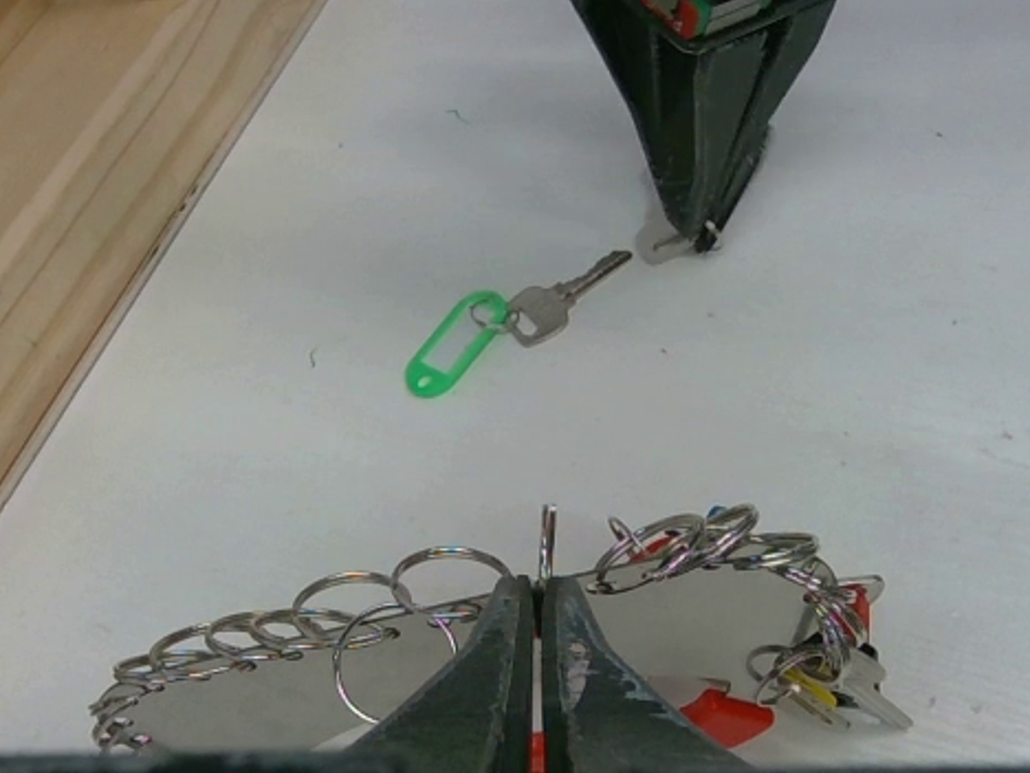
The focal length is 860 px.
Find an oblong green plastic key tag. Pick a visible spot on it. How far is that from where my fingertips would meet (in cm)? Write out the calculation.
Where the fingertips would meet: at (538, 594), depth ≈ 14.9 cm
Oblong green plastic key tag: at (430, 379), depth ≈ 30.8 cm
Forward = object depth − fingertip depth = 30.8 − 14.9 = 15.9 cm
Right of the fingertips ≈ -4.1 cm
Down from the fingertips ≈ -5.6 cm
Total distance = √(forward² + right² + down²) = √(15.9² + (-4.1)² + (-5.6)²) = 17.3 cm
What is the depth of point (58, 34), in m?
0.525
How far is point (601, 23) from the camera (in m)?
0.251
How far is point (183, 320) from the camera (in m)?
0.363
